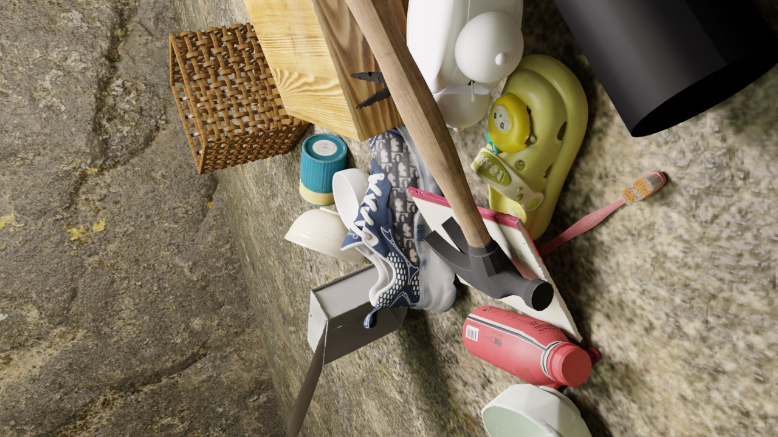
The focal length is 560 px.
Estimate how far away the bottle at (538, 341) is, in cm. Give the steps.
Edges: (467, 316), (587, 378)
Real span across the line of sight ≈ 13.8 cm
Span in the image = √((587 - 467)² + (378 - 316)²) = 135 px
Distance = focal length · real span / span in the image = 560 · 13.8 / 135 = 57.2 cm
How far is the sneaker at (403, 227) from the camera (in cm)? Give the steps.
Edges: (398, 126), (429, 311)
Real span across the line of sight ≈ 24.7 cm
Span in the image = √((429 - 398)² + (311 - 126)²) = 188 px
Distance = focal length · real span / span in the image = 560 · 24.7 / 188 = 73.6 cm
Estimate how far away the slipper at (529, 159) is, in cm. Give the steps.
Edges: (559, 60), (498, 212)
Real span across the line of sight ≈ 14.8 cm
Span in the image = √((559 - 498)² + (212 - 60)²) = 164 px
Distance = focal length · real span / span in the image = 560 · 14.8 / 164 = 50.5 cm
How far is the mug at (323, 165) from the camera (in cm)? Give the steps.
Edges: (325, 133), (321, 206)
Real span across the line of sight ≈ 13.1 cm
Span in the image = √((325 - 321)² + (206 - 133)²) = 73 px
Distance = focal length · real span / span in the image = 560 · 13.1 / 73 = 100.5 cm
